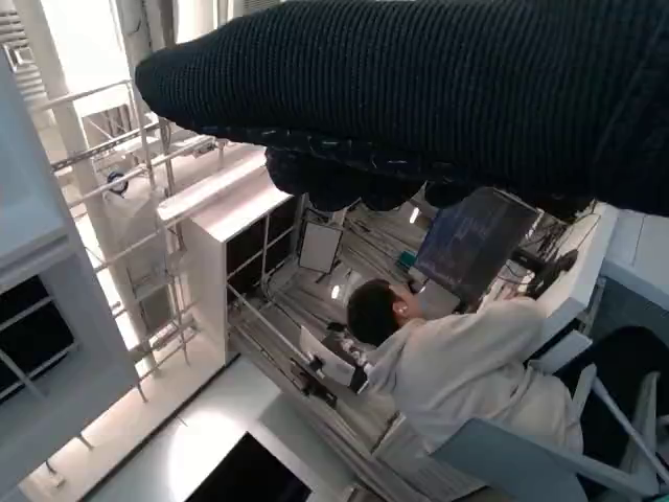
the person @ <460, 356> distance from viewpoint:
102 cm
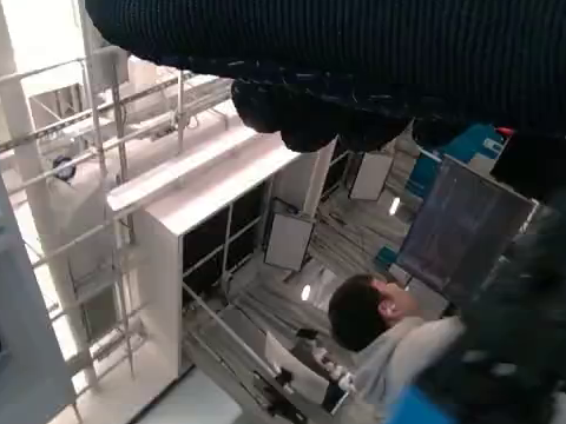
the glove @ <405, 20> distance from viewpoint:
6 cm
